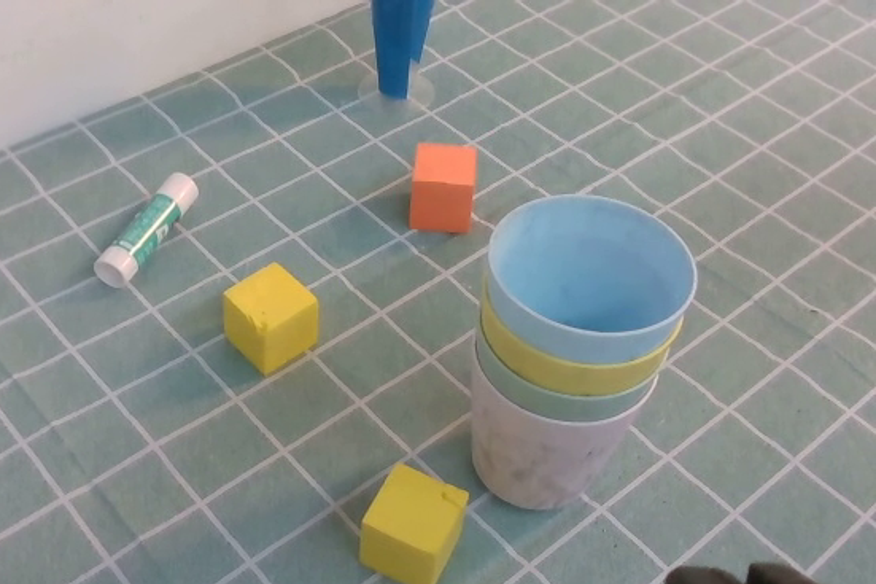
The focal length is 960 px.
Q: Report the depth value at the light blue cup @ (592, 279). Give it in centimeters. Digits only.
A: 39.2
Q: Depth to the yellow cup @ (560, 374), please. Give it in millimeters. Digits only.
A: 355
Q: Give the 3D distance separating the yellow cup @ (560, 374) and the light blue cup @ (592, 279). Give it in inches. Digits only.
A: 2.3
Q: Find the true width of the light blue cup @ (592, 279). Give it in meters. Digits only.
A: 0.073
